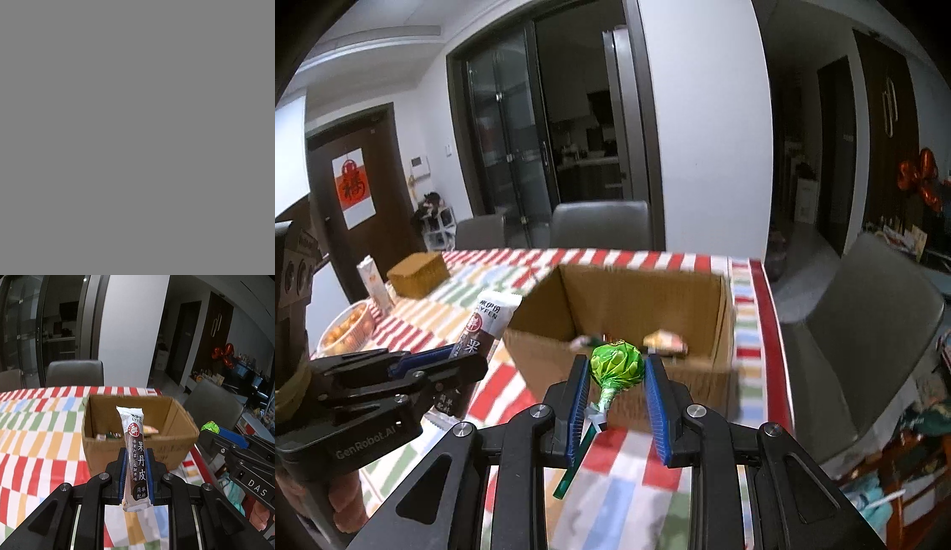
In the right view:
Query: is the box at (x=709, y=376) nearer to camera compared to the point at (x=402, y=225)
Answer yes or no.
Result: yes
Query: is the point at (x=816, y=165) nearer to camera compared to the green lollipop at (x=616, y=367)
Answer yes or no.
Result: no
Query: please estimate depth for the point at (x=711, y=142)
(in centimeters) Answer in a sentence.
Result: The point at (x=711, y=142) appears at a camera distance of 108.8 centimeters.
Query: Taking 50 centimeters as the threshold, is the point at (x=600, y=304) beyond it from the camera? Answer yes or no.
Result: no
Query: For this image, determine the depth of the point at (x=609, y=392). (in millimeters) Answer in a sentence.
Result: The point at (x=609, y=392) lies at roughly 110 millimeters from the camera.
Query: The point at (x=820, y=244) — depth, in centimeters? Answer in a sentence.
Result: The estimated depth of the point at (x=820, y=244) from the camera is 223.4 centimeters.
